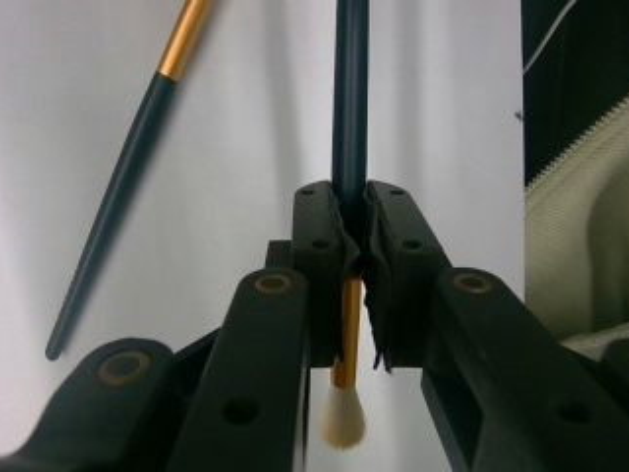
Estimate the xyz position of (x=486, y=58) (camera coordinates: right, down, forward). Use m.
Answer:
(0.060, -0.063, 0.148)

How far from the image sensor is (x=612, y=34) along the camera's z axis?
17.6cm

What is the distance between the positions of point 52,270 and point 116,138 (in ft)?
0.178

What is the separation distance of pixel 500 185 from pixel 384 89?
0.056 meters

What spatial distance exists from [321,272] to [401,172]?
93 millimetres

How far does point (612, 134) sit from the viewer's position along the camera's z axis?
17.9 centimetres

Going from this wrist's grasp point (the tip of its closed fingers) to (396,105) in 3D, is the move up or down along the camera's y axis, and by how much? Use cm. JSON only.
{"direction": "up", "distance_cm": 4.2}

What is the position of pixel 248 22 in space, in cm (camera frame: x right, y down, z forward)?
(-2.2, -7.2, 14.3)

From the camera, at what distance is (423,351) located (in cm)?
7.6

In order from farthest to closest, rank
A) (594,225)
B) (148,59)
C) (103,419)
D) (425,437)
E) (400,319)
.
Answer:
(594,225), (425,437), (148,59), (400,319), (103,419)

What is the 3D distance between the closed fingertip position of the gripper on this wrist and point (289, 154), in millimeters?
53

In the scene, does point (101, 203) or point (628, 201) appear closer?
point (101, 203)

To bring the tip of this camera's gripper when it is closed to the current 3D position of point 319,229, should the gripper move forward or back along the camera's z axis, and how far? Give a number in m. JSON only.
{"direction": "back", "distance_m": 0.030}

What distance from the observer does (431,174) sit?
155 mm

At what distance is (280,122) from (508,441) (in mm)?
126

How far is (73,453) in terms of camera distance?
0.141 ft

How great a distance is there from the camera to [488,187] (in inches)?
6.17

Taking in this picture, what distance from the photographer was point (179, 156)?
0.495 ft

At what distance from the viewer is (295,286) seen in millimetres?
66

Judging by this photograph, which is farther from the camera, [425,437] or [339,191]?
[425,437]

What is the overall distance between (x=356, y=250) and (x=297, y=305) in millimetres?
26

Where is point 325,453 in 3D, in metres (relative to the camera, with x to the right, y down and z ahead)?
(0.004, 0.089, 0.175)

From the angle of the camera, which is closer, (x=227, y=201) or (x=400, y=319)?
(x=400, y=319)

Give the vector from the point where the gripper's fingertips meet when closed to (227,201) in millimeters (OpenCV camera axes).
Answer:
(-38, -8, 47)

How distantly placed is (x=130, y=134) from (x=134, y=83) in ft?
0.058

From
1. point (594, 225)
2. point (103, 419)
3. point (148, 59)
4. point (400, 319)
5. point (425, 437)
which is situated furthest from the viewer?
point (594, 225)

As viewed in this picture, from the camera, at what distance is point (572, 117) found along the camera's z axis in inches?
7.49
